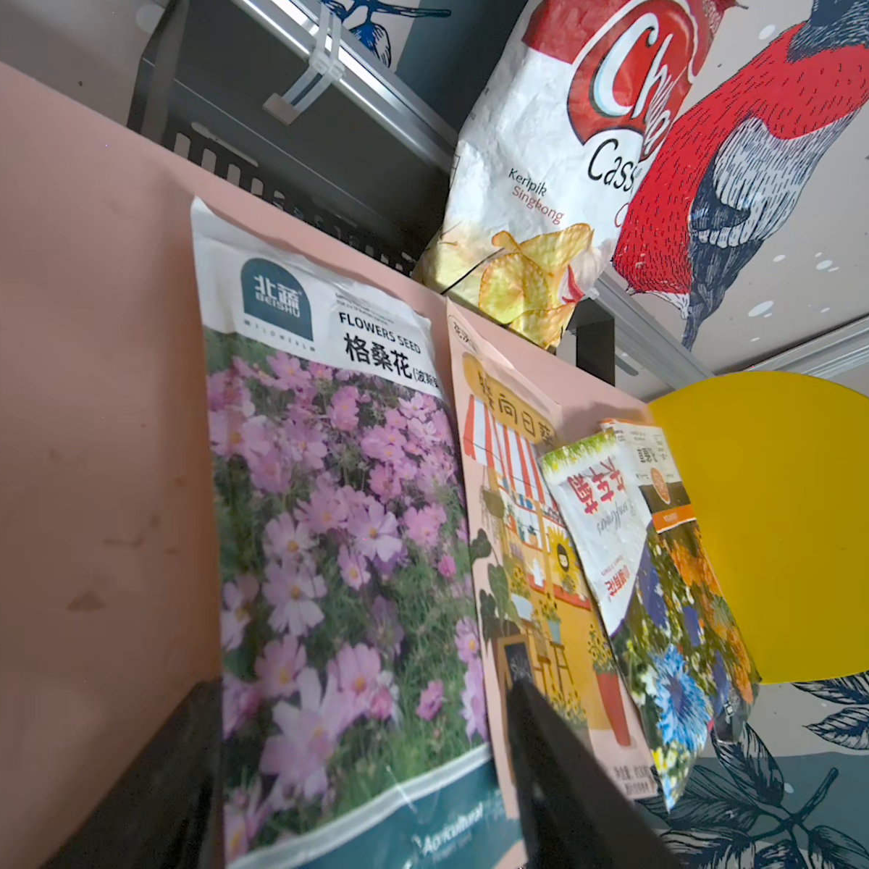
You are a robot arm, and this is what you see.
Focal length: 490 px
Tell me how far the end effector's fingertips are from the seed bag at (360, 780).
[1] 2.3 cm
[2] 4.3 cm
1
